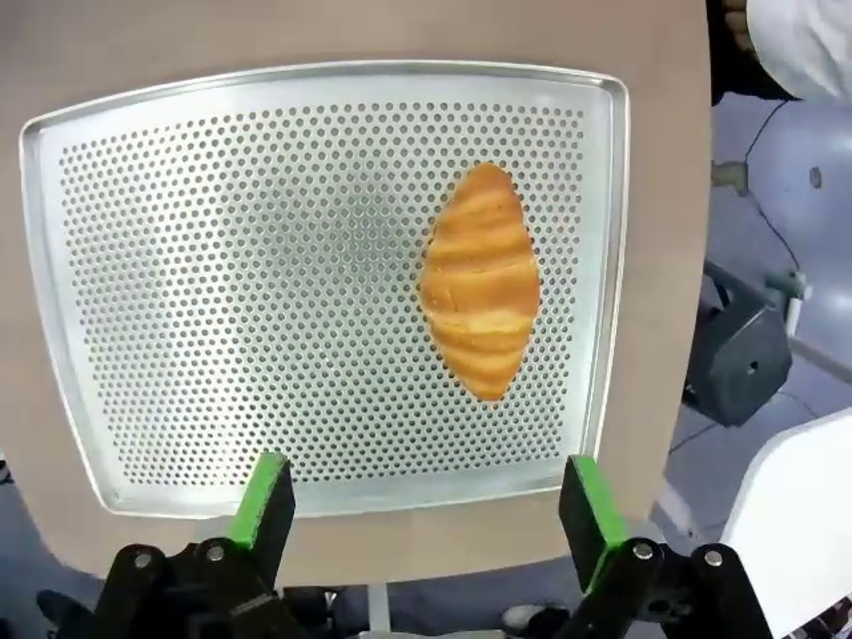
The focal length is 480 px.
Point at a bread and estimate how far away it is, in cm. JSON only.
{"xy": [481, 269], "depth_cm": 26.1}
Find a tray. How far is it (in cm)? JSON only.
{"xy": [229, 226], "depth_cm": 27.5}
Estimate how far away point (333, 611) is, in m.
1.54
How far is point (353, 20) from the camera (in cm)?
24.6
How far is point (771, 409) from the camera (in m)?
1.57
